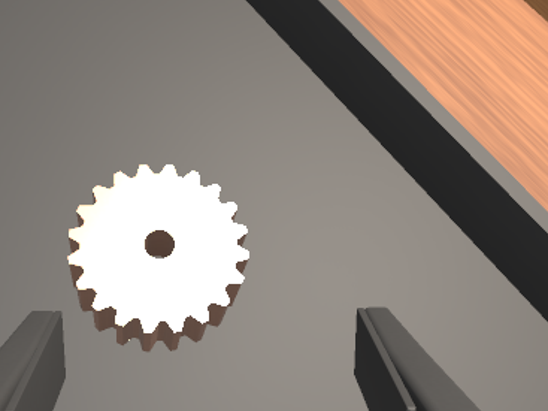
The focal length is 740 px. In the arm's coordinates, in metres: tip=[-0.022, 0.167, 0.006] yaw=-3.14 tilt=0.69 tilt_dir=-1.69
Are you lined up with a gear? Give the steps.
Gear: pixel (150, 281)
Going straight down, the gripper lands at: (189, 391)
Gap right in the picture ≈ -0.010 m
Gap up in the picture ≈ 0.021 m
Picture right, in the arm's axes = (cos(yaw), sin(yaw)) = (cos(-3.14), sin(-3.14)) = (-1.000, -0.002)
Picture up, in the arm's axes = (-sin(yaw), cos(yaw)) = (0.002, -1.000)
Move = gap right × picture right + gap up × picture up = -0.010 × (-1.000, -0.002) + 0.021 × (0.002, -1.000) = (0.010, -0.021) m
Target = tip + move = (-0.022, 0.167) + (0.010, -0.021) = (-0.012, 0.146) m
Distance to move = √(0.010² + (-0.021)²) = 0.023 m
Lined up (within 0.02 m)? 0.023 ≥ 0.02, so no
